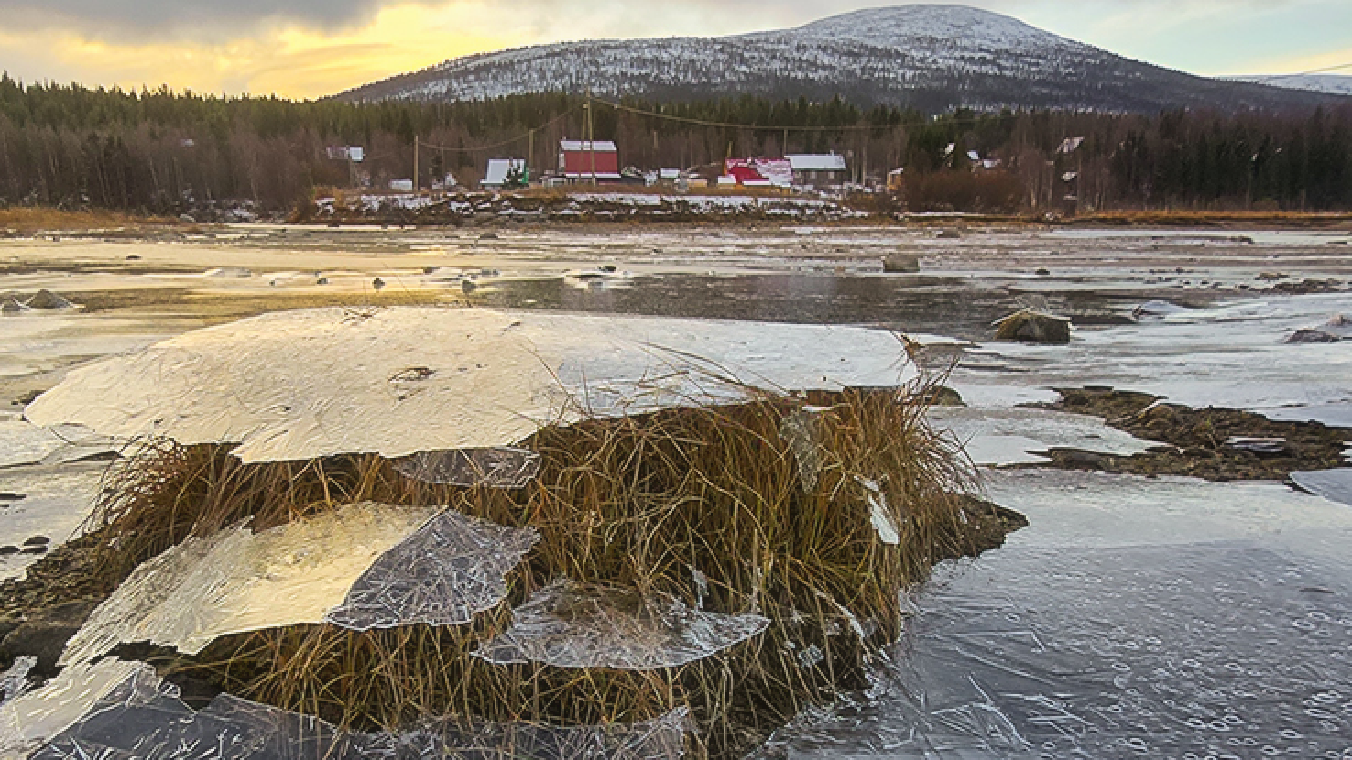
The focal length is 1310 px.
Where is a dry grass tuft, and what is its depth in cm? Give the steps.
Location: (614, 532)
Opposite edges: (105, 575), (1001, 532)
Span in the image = √((1001 - 105)² + (575 - 532)²) = 897 px
Physical span ≈ 89.5 cm
Depth = focal length × physical span / span in the image = 1310 × 89.5 / 897 = 130.7 cm
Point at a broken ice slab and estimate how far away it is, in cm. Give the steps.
Location: (442, 380)
Opposite edges: (37, 398), (907, 354)
Span in the image = √((907 - 37)² + (398 - 354)²) = 871 px
Physical span ≈ 93.0 cm
Depth = focal length × physical span / span in the image = 1310 × 93.0 / 871 = 139.9 cm
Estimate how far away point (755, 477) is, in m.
1.349
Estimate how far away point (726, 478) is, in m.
1.332
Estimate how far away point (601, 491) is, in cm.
125.2
